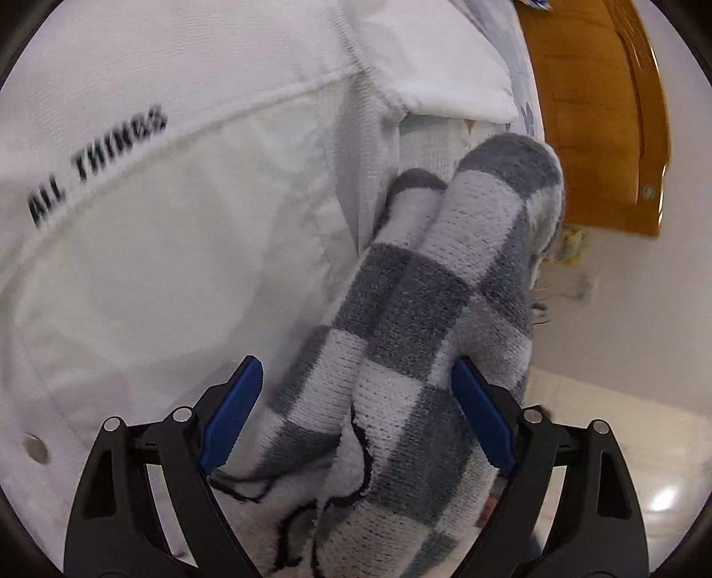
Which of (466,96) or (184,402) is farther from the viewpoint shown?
(466,96)

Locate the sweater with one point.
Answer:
(414,311)

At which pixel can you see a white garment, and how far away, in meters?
[156, 222], 0.093 meters

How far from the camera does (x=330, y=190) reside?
0.158 metres

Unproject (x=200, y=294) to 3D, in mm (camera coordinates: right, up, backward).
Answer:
(-75, -4, -118)

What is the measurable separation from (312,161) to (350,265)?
74 mm

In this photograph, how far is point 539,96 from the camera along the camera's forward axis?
23.53 inches

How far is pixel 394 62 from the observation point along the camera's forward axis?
0.569 ft

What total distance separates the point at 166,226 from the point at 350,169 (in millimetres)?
113

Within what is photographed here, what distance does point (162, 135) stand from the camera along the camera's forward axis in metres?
0.083

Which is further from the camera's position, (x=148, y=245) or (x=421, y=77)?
(x=421, y=77)

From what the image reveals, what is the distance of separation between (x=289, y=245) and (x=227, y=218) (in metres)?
0.041

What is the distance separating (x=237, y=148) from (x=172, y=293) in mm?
76

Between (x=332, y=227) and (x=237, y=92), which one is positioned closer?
(x=237, y=92)

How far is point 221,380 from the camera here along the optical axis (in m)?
0.136

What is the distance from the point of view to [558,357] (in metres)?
1.316

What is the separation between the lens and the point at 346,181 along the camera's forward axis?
16.3cm

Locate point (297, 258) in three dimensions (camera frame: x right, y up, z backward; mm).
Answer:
(-33, 17, -155)

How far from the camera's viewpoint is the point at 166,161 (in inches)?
3.51
